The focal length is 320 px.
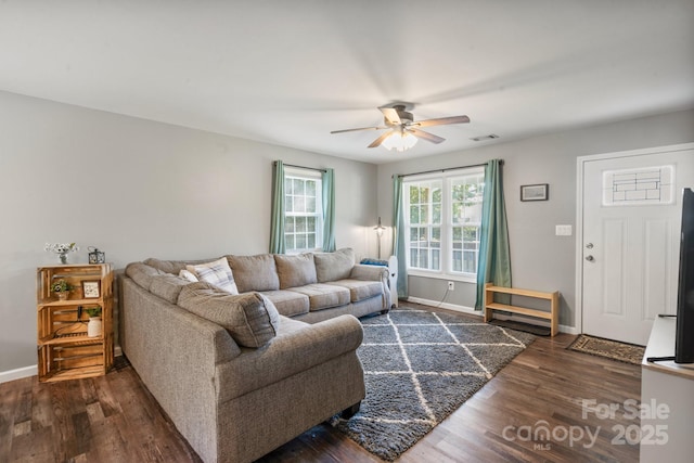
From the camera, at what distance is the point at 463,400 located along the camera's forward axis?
235 centimetres

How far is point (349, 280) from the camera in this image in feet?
15.4

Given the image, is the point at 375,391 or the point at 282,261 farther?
the point at 282,261

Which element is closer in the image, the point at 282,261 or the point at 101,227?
the point at 101,227

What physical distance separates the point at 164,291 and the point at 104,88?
1.78 metres

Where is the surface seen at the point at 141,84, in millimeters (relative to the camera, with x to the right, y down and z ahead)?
(-1611, -1156, 2537)

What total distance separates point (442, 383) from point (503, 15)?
2.52 m

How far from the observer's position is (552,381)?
2.64 metres

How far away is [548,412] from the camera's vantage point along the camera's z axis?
7.23ft

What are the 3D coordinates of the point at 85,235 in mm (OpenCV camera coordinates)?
(-2442, 40, 3018)

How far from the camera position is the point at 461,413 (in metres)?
2.20

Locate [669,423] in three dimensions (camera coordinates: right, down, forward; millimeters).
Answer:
(1301, 774, 1305)

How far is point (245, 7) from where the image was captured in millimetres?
1646

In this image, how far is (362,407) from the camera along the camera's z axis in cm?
227

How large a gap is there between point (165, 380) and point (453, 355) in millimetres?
2470

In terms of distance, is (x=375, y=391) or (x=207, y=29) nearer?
(x=207, y=29)

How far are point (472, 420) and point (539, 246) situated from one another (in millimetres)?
2716

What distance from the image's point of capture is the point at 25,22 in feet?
5.85

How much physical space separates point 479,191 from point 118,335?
4.72m

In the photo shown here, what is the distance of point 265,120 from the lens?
11.3 feet

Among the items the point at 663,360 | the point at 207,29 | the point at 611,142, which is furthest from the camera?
the point at 611,142

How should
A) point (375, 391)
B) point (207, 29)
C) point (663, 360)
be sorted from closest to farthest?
1. point (663, 360)
2. point (207, 29)
3. point (375, 391)

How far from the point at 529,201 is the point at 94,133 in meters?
4.88
